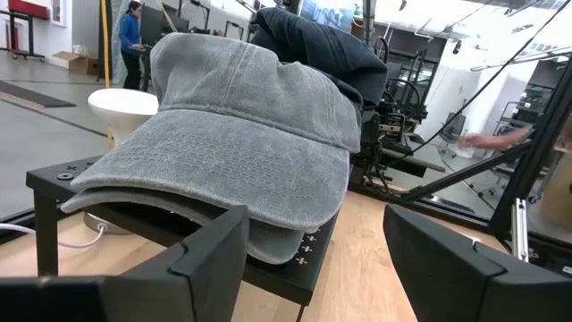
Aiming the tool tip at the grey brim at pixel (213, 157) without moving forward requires 46 millimeters left and 11 millimeters up.
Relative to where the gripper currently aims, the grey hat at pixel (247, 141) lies 32 millimeters left and 13 millimeters up.
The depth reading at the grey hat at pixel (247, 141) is 156 millimeters.
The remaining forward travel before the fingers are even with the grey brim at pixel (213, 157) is 34 millimeters.
